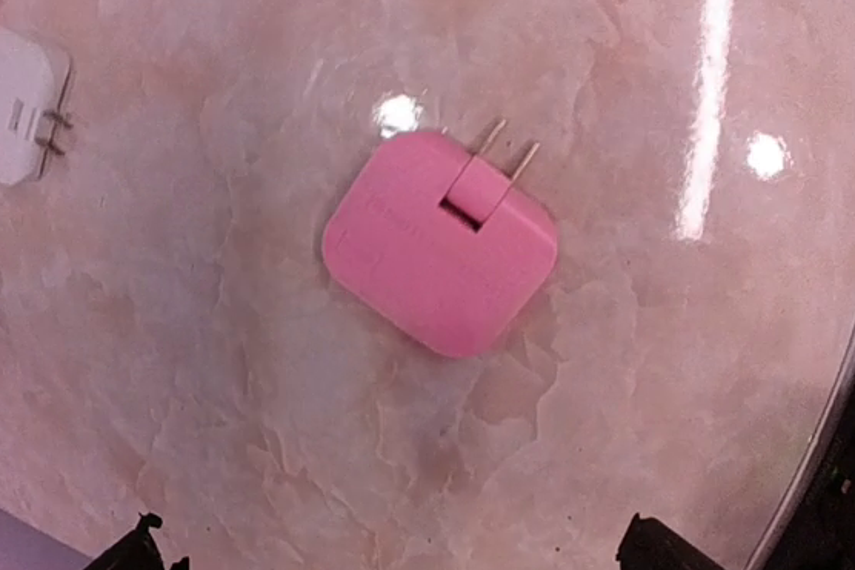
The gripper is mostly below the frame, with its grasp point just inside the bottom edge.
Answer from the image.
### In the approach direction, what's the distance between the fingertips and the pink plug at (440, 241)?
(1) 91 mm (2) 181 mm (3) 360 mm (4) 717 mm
(1)

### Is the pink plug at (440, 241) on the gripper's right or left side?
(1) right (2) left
(1)

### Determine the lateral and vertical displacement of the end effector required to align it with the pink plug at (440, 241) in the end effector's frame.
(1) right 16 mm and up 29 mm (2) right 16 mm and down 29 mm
(1)

